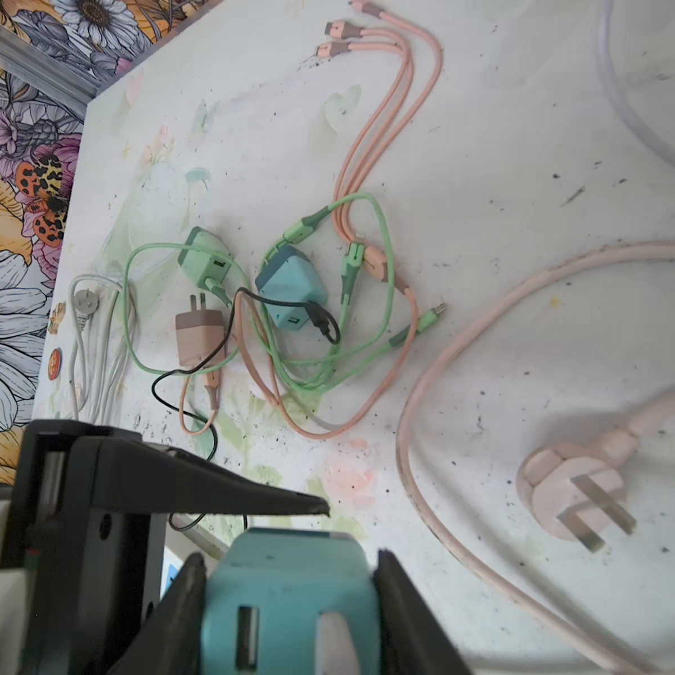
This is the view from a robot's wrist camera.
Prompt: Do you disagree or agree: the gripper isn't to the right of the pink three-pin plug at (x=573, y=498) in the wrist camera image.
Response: Agree

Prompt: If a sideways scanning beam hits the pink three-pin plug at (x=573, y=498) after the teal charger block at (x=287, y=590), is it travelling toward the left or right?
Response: Right

